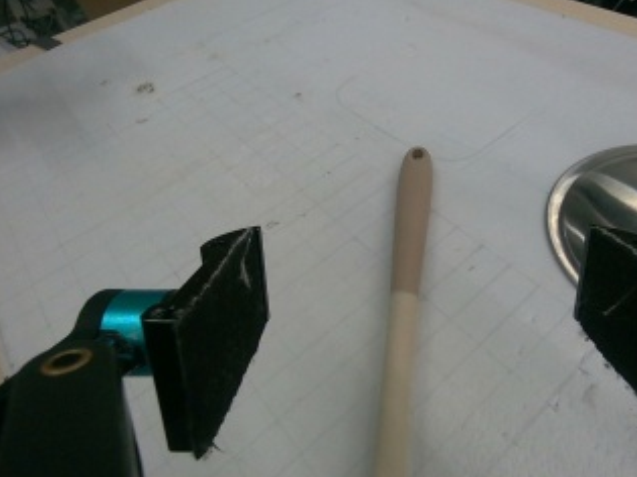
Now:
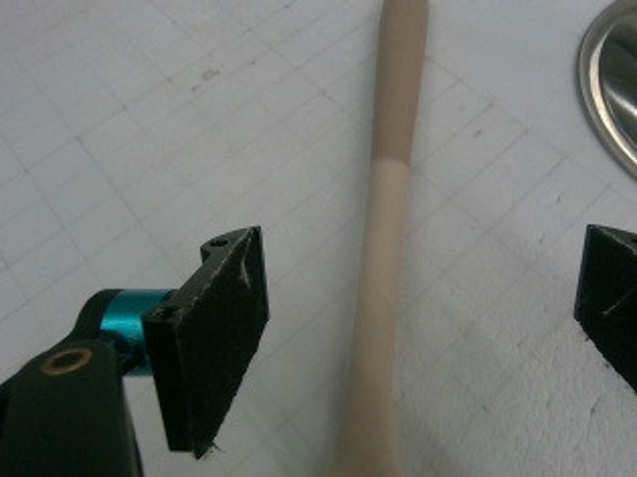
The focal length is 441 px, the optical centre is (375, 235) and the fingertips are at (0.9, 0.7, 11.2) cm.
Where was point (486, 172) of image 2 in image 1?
[478, 299]
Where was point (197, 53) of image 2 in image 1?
[262, 208]
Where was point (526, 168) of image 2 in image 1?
[508, 295]
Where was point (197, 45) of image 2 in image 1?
[262, 202]
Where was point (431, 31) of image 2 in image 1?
[435, 190]
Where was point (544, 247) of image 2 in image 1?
[523, 357]
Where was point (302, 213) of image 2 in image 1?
[339, 331]
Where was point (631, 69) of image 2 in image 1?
[589, 214]
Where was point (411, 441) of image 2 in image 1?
out of view
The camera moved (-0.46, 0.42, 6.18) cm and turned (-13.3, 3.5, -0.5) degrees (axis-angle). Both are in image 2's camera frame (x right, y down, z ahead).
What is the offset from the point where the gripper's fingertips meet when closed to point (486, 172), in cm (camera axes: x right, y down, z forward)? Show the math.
Match in image 1: (478, 299)
Lens distortion: small
Without the rotation = (478, 299) rotated by (13.3, -3.5, 0.5) degrees = (449, 197)
Shift in x = 449 - 486 = -37 px
Pixels from centre = 449 - 375 = 74 px
Depth = (focal length · move right - pixels from centre · move ahead) / shift = (441 · (-0.46) - 74 · 6.18) / (-37) = (-202.86 - 457.32) / (-37) = -660.18 / (-37) = 17.8 cm
Right of the camera = (x - centre x) · depth / focal length = (486 - 375) · 17.8 / 441 = 4.5 cm
Down from the camera = (y - centre y) · depth / focal length = (172 - 235) · 17.8 / 441 = -2.5 cm
Offset = (right, down, depth) - fingertips = (4.5, -2.5, 17.8) - (0.9, 0.7, 11.2) = (3.6, -3.2, 6.6) cm
Between the fingers? no
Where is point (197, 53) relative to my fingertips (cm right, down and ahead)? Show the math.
Match in image 1: (262, 208)
Lens distortion: small
Without the rotation = (262, 208) rotated by (13.3, -3.5, 0.5) degrees = (228, 99)
Shift in y = 99 - 53 = 46 px
Pixels from centre = 99 - 235 = -136 px
Depth = (focal length · move down - pixels from centre · move ahead) / shift = (441 · 0.42 - (-136) · 6.18) / 46 = (185.22 - (-840.48)) / 46 = 1025.7 / 46 = 22.3 cm
Right of the camera ≈ -9.1 cm
Down from the camera ≈ -9.3 cm
Offset = (right, down, depth) - fingertips = (-9.1, -9.3, 22.3) - (0.9, 0.7, 11.2) = (-10.0, -10.0, 11.1) cm
Between the fingers? no
